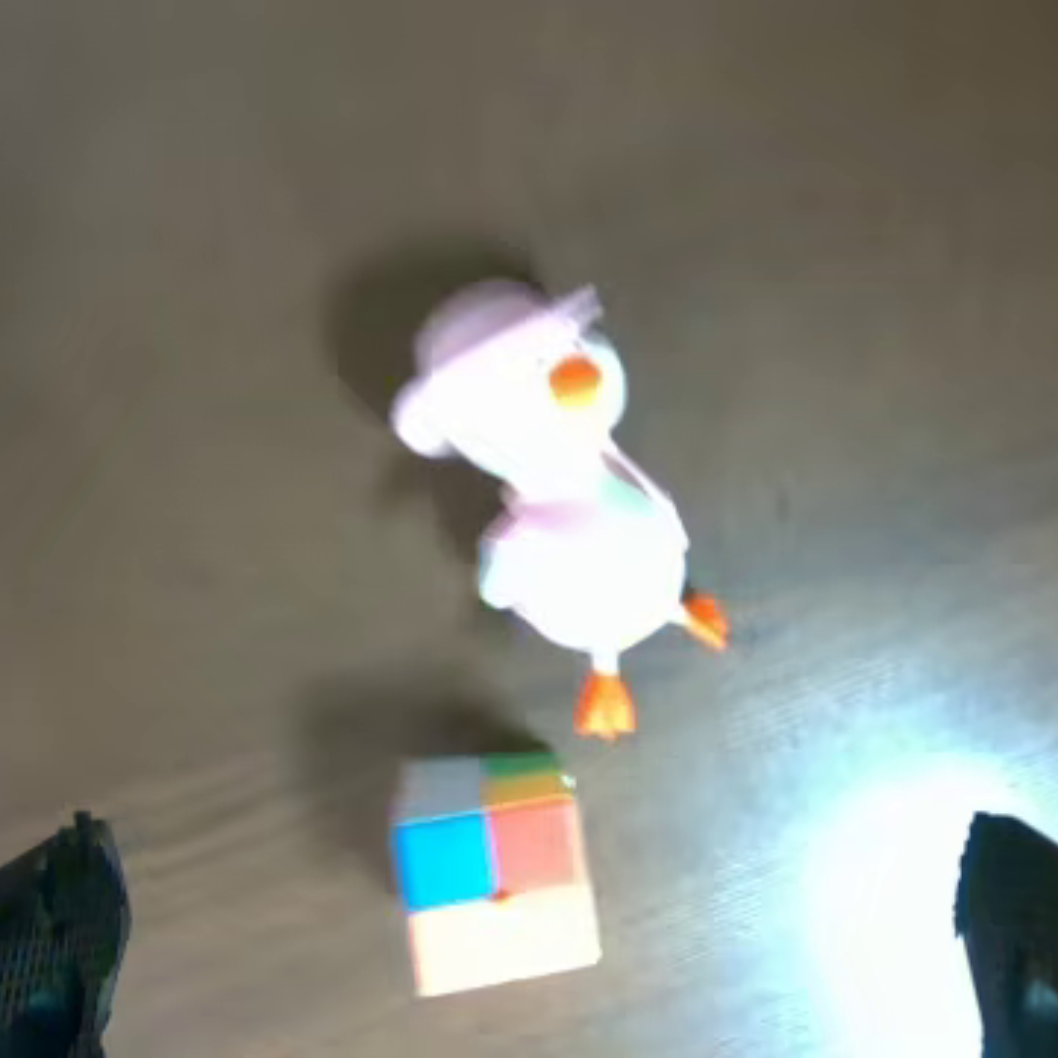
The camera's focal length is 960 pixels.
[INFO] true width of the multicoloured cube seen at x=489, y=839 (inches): 2.0
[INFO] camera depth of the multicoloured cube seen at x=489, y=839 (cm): 26.3
